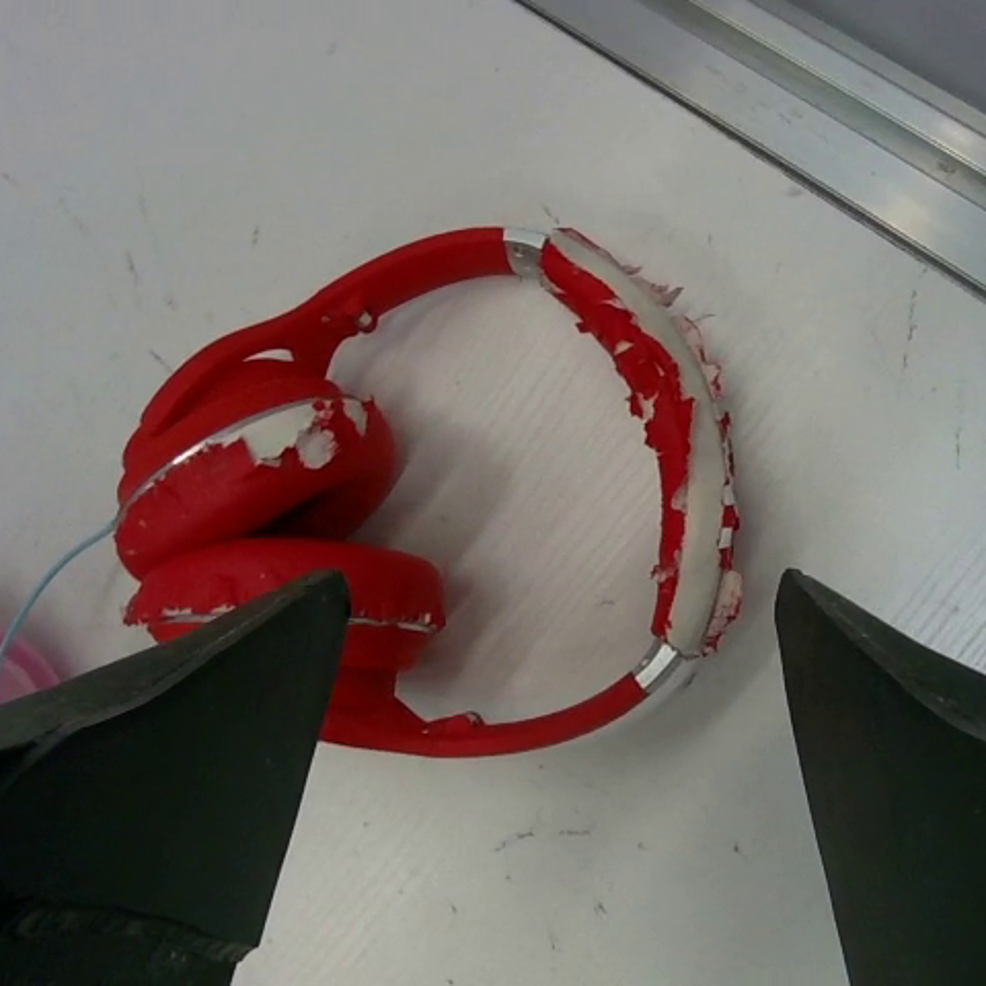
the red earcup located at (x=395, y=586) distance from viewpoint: 0.230 meters.
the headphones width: 0.178 meters.
